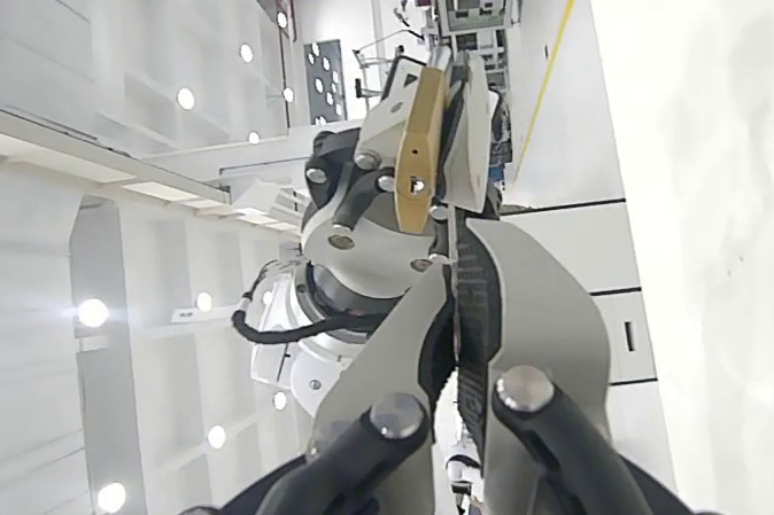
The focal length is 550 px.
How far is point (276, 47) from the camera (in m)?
5.452
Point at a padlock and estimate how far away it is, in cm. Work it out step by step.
Position in the image: (418, 163)
Edge pixels: (407, 231), (431, 66)
Span in pixels = √((431 - 407)² + (231 - 66)²) = 167 px
Real span ≈ 5.5 cm
Depth = focal length · real span / span in pixels = 550 · 5.5 / 167 = 18.1 cm
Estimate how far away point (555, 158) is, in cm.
391.7
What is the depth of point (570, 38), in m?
3.198
